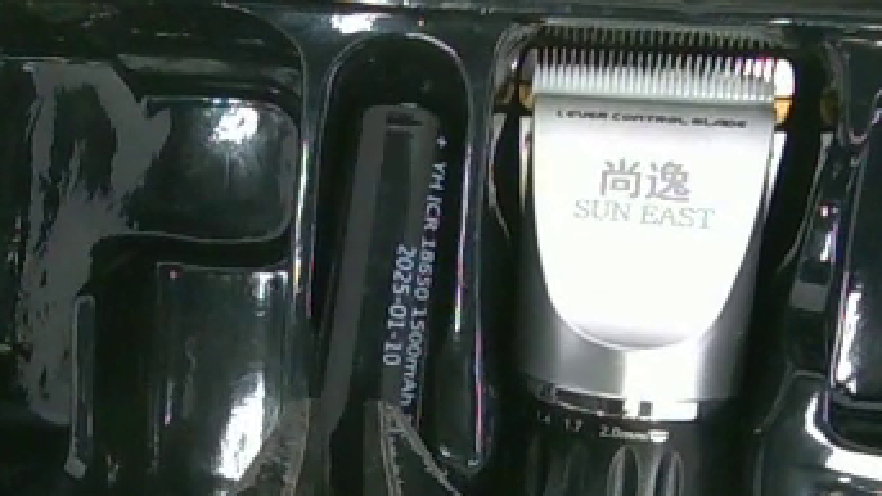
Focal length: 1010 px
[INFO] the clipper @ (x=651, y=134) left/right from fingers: right by 5.0cm
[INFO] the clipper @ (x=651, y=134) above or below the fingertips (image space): above
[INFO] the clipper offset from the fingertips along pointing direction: 4.3cm
